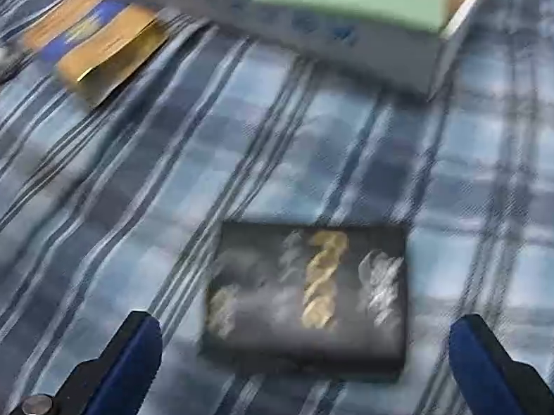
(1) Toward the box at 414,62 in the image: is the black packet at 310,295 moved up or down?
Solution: Up
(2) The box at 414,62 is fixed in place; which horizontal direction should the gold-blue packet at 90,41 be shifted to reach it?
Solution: Right
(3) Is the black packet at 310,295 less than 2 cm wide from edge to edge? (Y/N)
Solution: N
